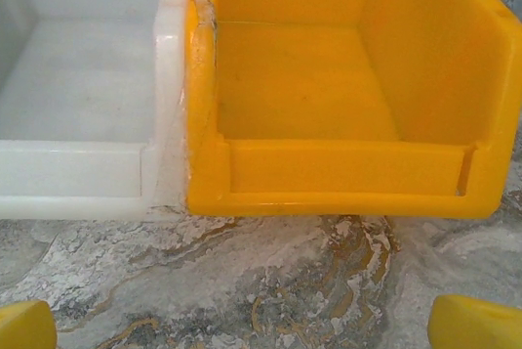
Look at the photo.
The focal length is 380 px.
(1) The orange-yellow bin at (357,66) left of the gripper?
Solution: No
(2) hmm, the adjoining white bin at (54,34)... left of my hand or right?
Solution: Left
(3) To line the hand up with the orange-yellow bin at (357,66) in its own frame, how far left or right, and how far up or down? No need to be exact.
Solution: 7 centimetres right, then 3 centimetres up
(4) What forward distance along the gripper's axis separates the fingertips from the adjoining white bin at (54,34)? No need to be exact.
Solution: 20 centimetres
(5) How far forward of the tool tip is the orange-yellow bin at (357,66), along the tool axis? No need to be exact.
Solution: 18 centimetres
